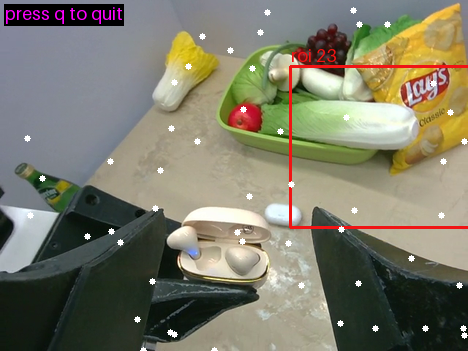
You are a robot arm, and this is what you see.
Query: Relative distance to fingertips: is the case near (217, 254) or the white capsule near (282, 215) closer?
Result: The case is the nearer one.
